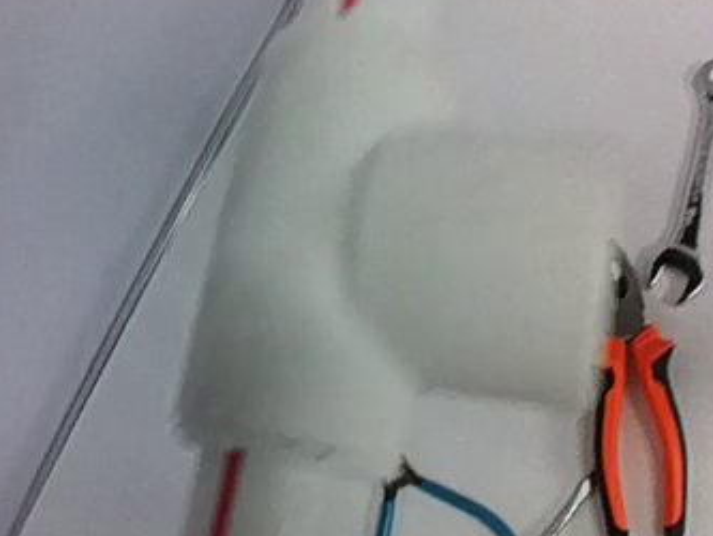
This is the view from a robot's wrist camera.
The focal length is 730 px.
Between the blurred white tee fitting located at column 392, row 269 and the point at column 112, row 39, how much farther out is the latter? Round it.
Answer: by 41 centimetres
the point at column 352, row 479 further than 4 centimetres from cam
Answer: Yes
Depth check: is the point at column 649, row 395 in front of the point at column 198, row 271 from the camera's point of view?
Answer: Yes
